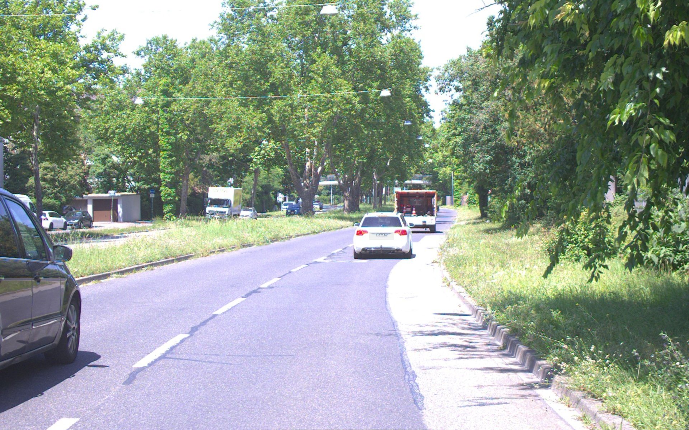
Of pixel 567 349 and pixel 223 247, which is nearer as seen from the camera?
pixel 567 349

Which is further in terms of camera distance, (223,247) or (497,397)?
(223,247)

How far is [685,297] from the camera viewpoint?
15.8 metres

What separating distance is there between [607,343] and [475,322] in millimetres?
6003

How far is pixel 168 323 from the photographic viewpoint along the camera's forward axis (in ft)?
54.6

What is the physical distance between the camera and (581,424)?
9061 millimetres

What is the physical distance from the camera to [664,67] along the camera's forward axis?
918 centimetres

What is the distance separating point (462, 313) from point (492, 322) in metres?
3.17

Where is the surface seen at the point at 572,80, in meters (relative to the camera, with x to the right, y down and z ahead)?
(1.92, -1.08, 10.24)

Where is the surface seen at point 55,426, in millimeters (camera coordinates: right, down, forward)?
(-1985, 1489, 8517)

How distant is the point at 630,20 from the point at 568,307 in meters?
7.19

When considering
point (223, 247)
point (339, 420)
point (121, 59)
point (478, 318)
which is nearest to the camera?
point (339, 420)

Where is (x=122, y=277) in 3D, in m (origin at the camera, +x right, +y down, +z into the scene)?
(-4.68, 1.43, 26.20)

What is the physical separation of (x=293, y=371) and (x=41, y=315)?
2678 millimetres

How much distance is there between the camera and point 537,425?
8.93 m

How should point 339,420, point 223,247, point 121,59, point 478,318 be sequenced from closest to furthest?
1. point 339,420
2. point 478,318
3. point 223,247
4. point 121,59

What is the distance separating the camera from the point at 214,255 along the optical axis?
36.9 meters

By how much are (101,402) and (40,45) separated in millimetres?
57765

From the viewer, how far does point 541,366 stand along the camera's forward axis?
37.9 feet

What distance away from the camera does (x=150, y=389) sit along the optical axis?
10.3 m

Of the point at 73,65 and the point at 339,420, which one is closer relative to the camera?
the point at 339,420

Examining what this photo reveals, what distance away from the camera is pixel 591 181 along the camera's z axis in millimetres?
12306

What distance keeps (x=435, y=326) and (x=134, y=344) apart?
4511 millimetres
